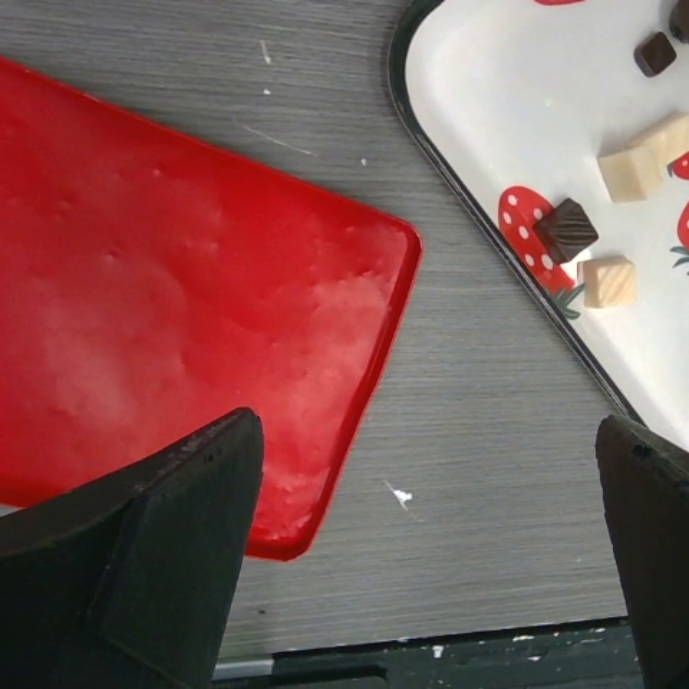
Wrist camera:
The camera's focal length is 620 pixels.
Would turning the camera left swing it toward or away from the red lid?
Toward
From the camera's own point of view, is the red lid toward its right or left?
Left
